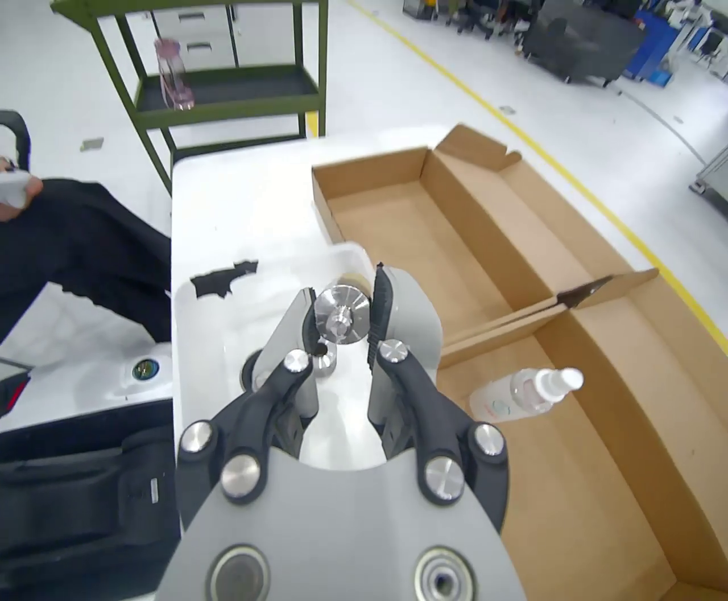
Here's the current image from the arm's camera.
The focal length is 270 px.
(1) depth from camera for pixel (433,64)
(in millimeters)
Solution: 2414 millimeters
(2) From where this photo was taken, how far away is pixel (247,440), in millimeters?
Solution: 63 millimeters
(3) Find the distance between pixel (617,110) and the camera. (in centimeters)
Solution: 224.3 centimeters
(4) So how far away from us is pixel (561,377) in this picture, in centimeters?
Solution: 19.3 centimeters
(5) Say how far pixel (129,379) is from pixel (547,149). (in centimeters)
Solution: 239.7 centimeters
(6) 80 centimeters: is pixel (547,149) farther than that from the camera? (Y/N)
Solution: Y
